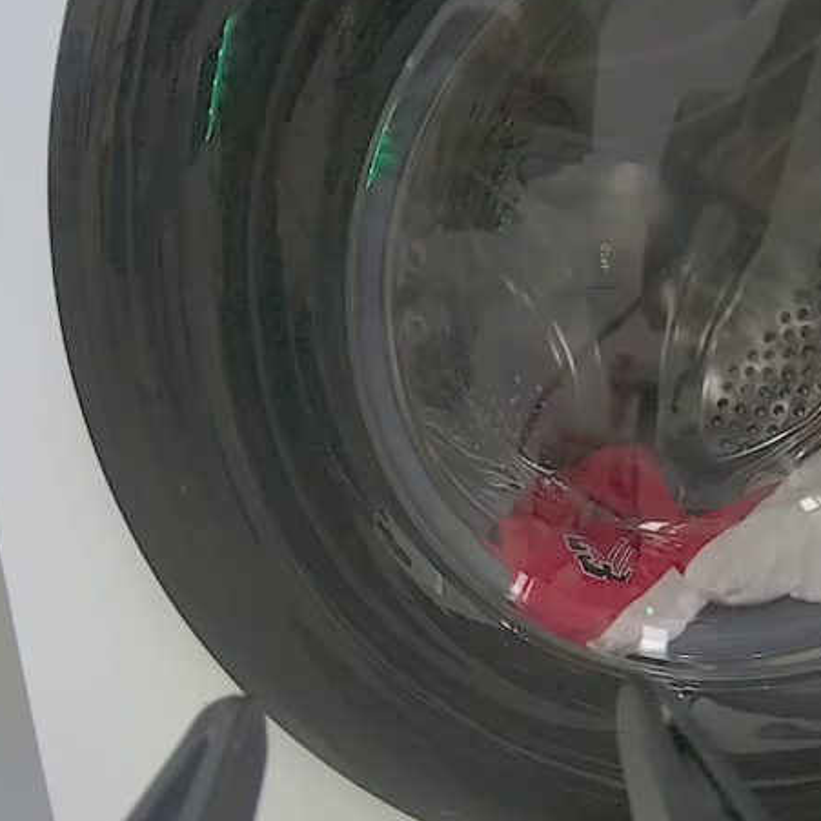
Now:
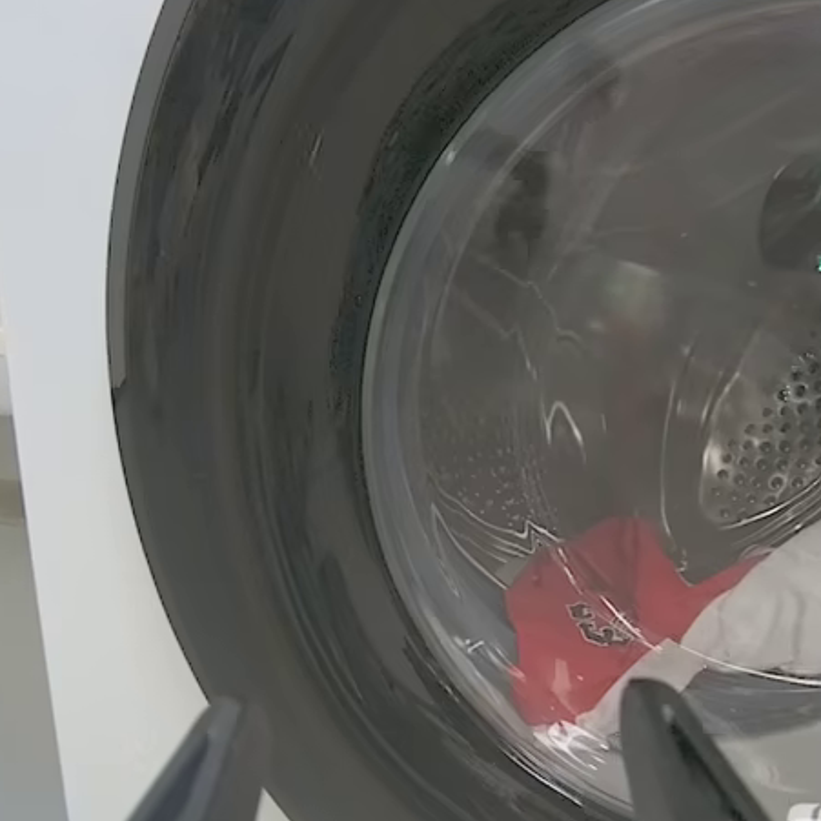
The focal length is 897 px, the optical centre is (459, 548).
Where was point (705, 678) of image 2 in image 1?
[712, 610]
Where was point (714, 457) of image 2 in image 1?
[714, 386]
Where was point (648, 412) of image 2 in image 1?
[644, 341]
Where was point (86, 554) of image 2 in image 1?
[51, 504]
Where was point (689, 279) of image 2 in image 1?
[687, 195]
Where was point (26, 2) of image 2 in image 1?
out of view
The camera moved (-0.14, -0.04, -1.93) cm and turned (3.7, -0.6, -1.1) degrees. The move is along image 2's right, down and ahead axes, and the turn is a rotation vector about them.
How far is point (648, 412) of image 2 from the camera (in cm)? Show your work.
Same point in image 1: (644, 341)
Lens distortion: small
Without the rotation = (644, 341) rotated by (-3.7, 0.6, 1.1) degrees = (655, 404)
Shift in y = 404 - 412 = -8 px, too small to triangulate
Depth by eye ≈ 39.9 cm
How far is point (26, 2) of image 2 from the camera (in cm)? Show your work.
Same point in image 1: out of view, so can't triangulate
Depth by eye ≈ 28.3 cm
